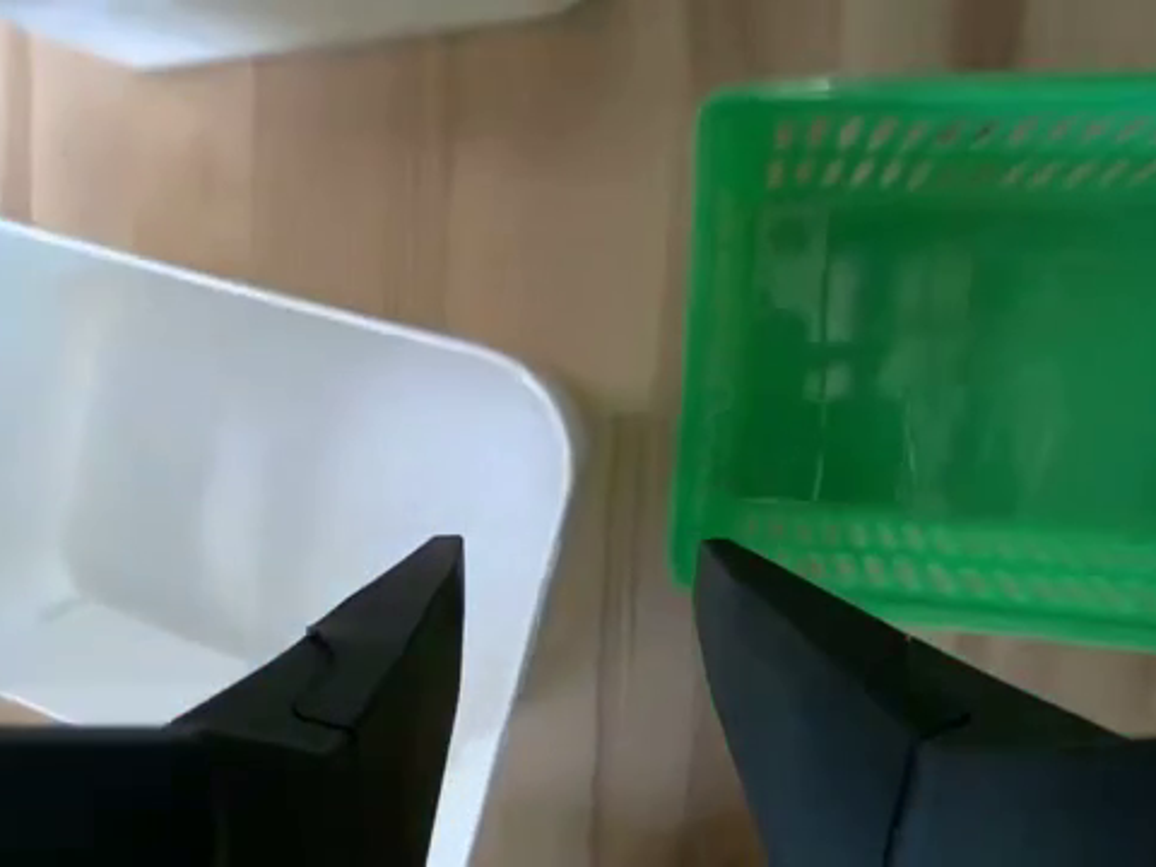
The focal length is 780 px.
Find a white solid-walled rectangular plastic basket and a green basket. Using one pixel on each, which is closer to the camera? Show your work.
White solid-walled rectangular plastic basket: at (215, 441), depth ≈ 26.9 cm
Green basket: at (986, 429), depth ≈ 21.5 cm
Depths: 21.5 < 26.9
Answer: green basket
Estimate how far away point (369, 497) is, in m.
0.258
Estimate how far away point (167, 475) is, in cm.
27.5
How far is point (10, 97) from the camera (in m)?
0.273
